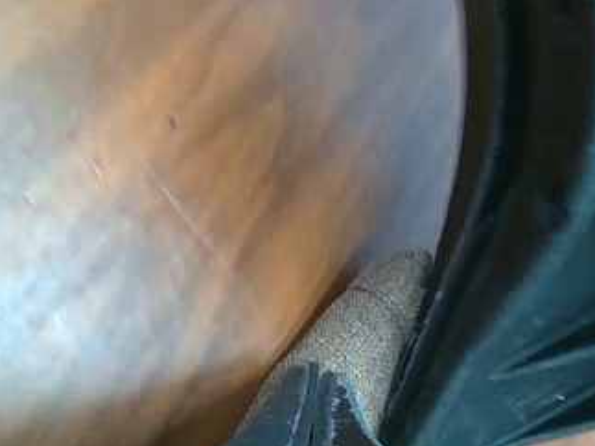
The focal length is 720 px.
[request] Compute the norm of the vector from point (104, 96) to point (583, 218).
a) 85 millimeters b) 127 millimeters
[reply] a)
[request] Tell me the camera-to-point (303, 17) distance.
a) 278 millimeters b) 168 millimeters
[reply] b)
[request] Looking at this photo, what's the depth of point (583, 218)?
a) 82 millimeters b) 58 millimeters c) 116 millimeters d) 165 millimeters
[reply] c)
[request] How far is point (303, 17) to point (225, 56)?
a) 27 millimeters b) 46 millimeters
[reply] a)
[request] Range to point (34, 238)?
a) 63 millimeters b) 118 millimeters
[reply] b)
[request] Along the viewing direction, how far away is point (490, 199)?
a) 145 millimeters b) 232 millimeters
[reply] a)
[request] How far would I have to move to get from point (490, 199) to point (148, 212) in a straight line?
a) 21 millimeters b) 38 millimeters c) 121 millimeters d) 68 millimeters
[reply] d)
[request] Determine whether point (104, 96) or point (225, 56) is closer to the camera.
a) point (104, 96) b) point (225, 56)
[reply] a)
